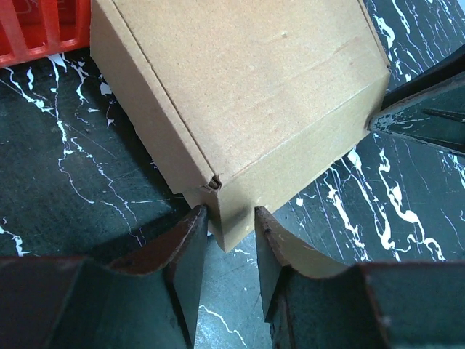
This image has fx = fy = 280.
the basket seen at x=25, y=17 horizontal side vs hand:
left
gripper advance needed to reach the box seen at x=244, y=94:
4.2 centimetres
lateral move to align with the box:
0.7 centimetres right
